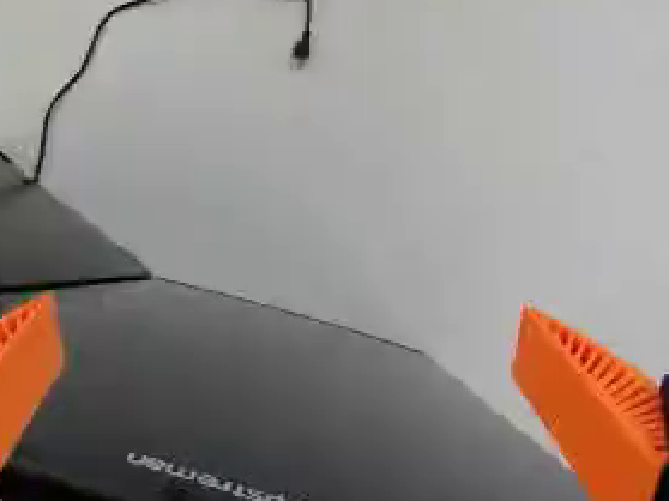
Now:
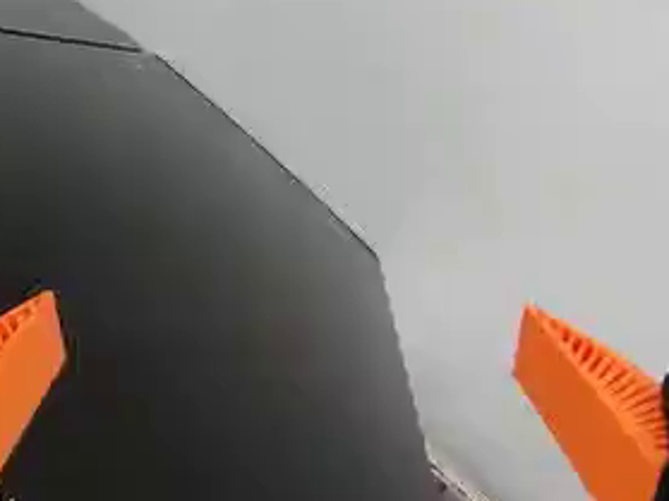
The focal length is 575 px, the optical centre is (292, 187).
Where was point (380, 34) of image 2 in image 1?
[365, 266]
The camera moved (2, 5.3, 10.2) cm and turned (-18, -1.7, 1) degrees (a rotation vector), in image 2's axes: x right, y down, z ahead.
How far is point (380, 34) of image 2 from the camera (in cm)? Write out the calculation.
In image 1: (365, 266)
Lens distortion: small
Without the rotation = (365, 266) rotated by (18, 1.7, -1) degrees = (383, 82)
Parallax in y = 82 - 34 = 48 px
Pixels from centre = 82 - 187 = -105 px
Depth = (focal length * move down - pixels from centre * move ahead) / parallax = (575 * 5.3 - (-105) * 10.2) / 48 = (3047.5 - (-1071)) / 48 = 4118.5 / 48 = 85.8 cm
